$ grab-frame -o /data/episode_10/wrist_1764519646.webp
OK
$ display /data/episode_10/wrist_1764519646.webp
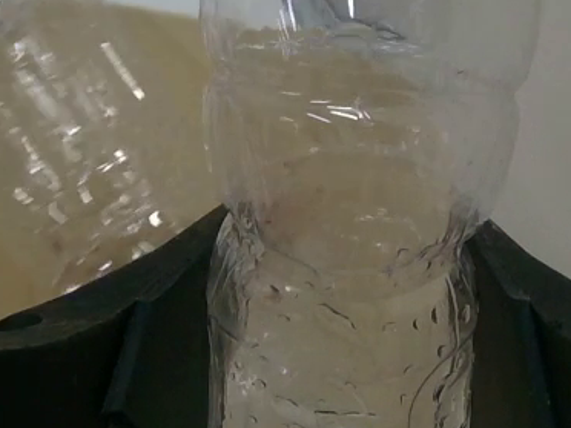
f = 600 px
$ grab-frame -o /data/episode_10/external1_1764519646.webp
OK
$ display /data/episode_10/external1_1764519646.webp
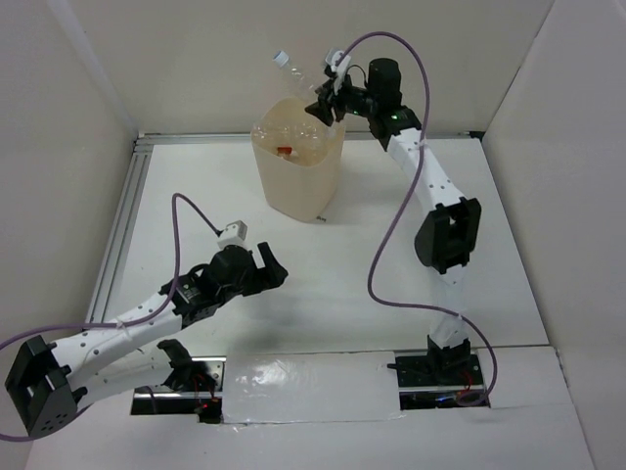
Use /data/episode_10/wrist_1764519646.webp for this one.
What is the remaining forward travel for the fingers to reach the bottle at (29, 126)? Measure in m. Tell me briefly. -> The gripper's remaining advance to be level with the bottle at (29, 126) is 0.035 metres.
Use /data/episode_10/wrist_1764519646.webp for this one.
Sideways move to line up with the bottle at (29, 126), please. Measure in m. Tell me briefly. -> Relative to the jaws, the side-to-side position of the bottle at (29, 126) is 0.097 metres left.
